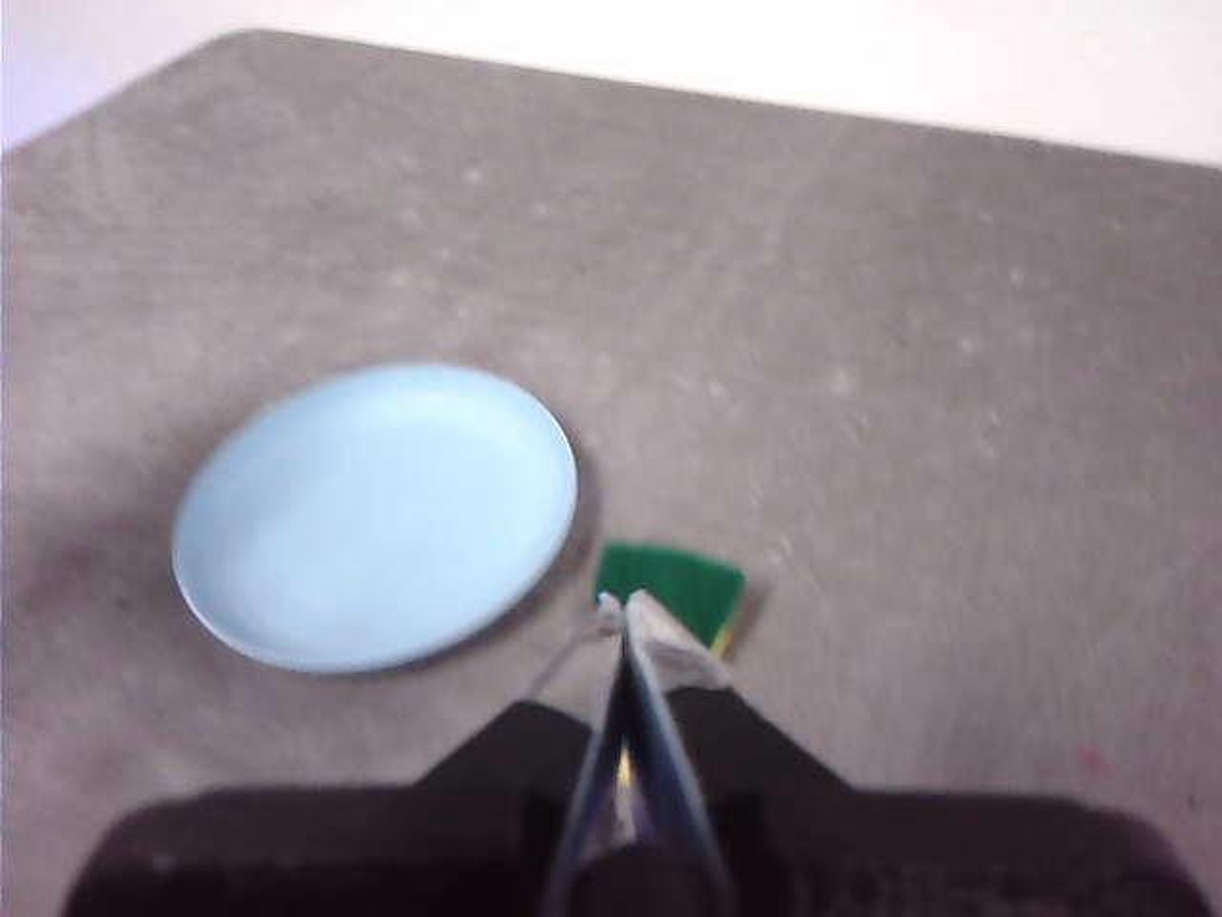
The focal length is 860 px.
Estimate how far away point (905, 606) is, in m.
0.408
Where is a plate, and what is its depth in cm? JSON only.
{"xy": [392, 505], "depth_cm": 45.9}
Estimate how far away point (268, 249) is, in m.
0.642
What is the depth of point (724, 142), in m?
0.718
